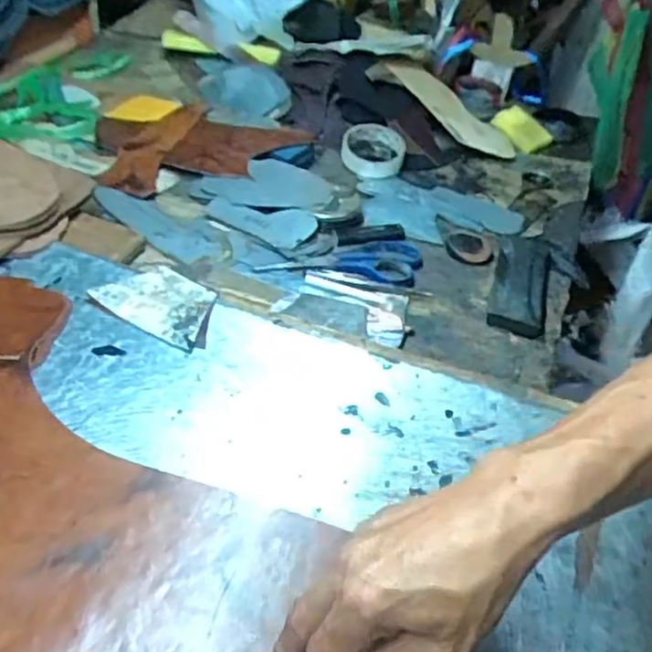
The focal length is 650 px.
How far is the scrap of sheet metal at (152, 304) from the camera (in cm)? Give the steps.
Edges: (93, 287), (203, 343)
Actual size ≈ 11.3 cm
Size in the image = √((203 - 93)² + (343 - 287)²) = 123 px
Depth = focal length × actual size / size in the image = 650 × 11.3 / 123 = 59.7 cm
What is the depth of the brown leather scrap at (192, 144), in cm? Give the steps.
Edges: (108, 169), (314, 140)
Actual size ≈ 27.0 cm
Size in the image = √((314 - 108)² + (169 - 140)²) = 208 px
Depth = focal length × actual size / size in the image = 650 × 27.0 / 208 = 84.4 cm
